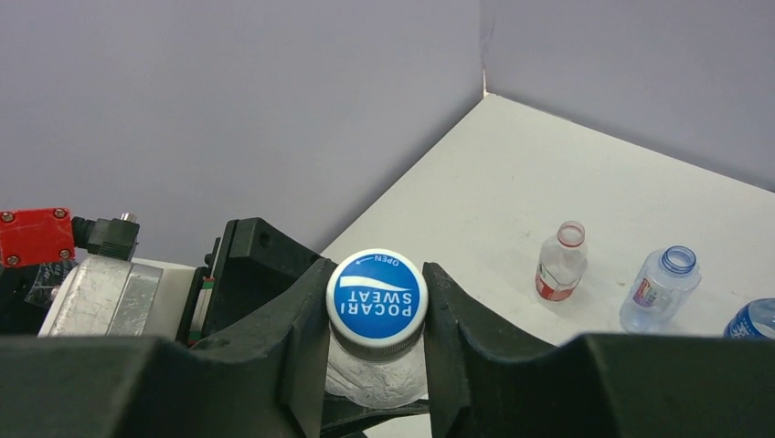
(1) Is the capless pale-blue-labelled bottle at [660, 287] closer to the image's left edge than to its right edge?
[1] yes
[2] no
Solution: 2
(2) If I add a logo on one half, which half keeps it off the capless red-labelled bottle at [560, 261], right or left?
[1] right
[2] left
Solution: 2
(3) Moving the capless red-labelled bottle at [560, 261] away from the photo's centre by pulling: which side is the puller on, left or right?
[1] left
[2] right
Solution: 2
